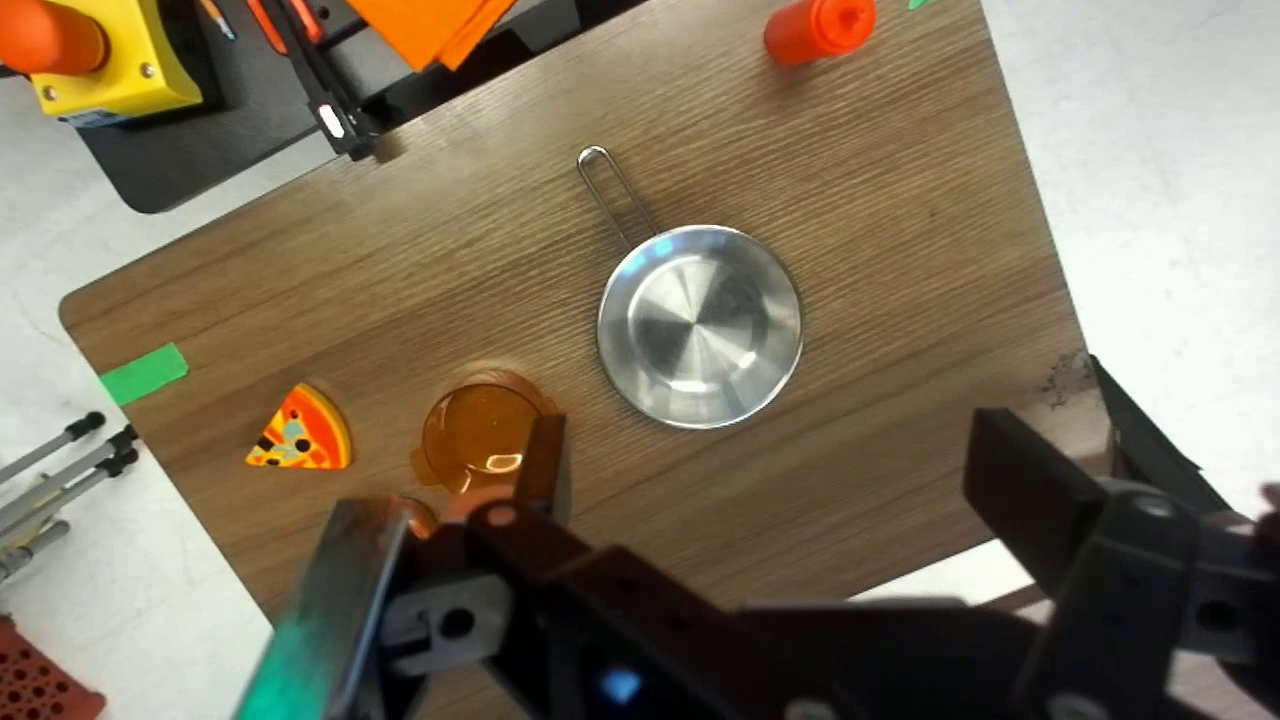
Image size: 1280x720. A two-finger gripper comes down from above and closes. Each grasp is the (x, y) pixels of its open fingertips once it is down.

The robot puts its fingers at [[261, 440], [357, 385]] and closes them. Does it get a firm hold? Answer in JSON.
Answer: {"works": false, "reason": "finger_hits_object"}

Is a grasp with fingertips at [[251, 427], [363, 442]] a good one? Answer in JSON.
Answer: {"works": true}

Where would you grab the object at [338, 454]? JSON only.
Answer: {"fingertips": [[271, 391], [359, 475]]}

